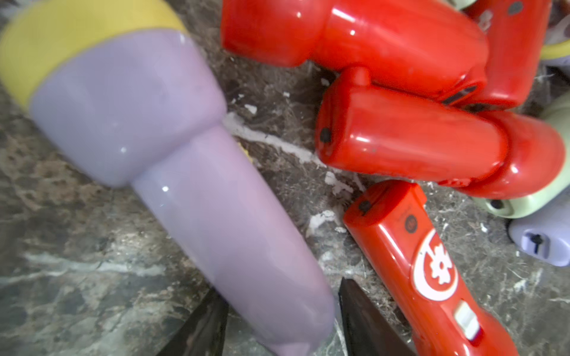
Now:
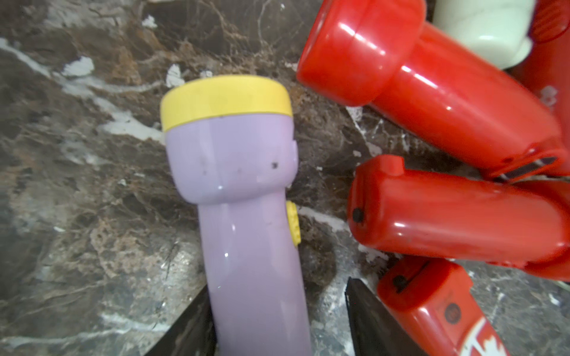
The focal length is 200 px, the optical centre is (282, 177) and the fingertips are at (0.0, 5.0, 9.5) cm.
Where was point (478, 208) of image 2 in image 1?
[433, 126]
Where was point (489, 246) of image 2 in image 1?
[441, 163]
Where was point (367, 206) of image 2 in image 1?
[334, 124]
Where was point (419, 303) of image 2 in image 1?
[382, 218]
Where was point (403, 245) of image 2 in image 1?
[368, 162]
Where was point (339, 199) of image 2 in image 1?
[306, 129]
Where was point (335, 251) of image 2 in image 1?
[302, 182]
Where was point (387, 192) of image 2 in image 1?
[354, 103]
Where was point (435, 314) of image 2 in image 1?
[394, 228]
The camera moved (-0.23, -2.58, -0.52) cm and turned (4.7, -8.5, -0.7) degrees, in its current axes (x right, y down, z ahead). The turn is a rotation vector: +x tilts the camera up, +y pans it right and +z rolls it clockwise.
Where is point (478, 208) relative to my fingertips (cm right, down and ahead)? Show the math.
Match in image 1: (433, 126)
Lens distortion: small
Without the rotation = (433, 126) rotated by (-4.7, 8.5, 0.7) degrees = (483, 140)
Shift in y = 140 - 208 = -68 px
Pixels from centre = 140 - 177 = -37 px
Depth = (focal length × move down - pixels from centre × move ahead) / shift = (200 × (-2.58) - (-37) × (-0.52)) / (-68) = (-516 - 19.24) / (-68) = -535.24 / (-68) = 7.9 cm
Right of the camera = (x - centre x) × depth / focal length = (478 - 282) × 7.9 / 200 = 7.7 cm
Down from the camera = (y - centre y) × depth / focal length = (208 - 177) × 7.9 / 200 = 1.2 cm
From the fingertips = (right, down, depth) - fingertips = (7.7, 1.2, 7.9) - (0.0, 5.0, 9.5) = (7.7, -3.8, -1.6) cm
Would the fingertips close on that exact spot? no
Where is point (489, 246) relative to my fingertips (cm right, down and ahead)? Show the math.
Match in image 1: (441, 163)
Lens distortion: small
Without the rotation = (441, 163) rotated by (-4.7, 8.5, 0.7) degrees = (496, 181)
Shift in y = 181 - 246 = -65 px
Pixels from centre = 181 - 177 = 4 px
Depth = (focal length × move down - pixels from centre × move ahead) / shift = (200 × (-2.58) - 4 × (-0.52)) / (-65) = (-516 - (-2.08)) / (-65) = -513.92 / (-65) = 7.9 cm
Right of the camera ≈ 8.3 cm
Down from the camera ≈ 2.5 cm
From the fingertips = (right, down, depth) - fingertips = (8.3, 2.5, 7.9) - (0.0, 5.0, 9.5) = (8.3, -2.5, -1.6) cm
Would the fingertips close on that exact spot? no
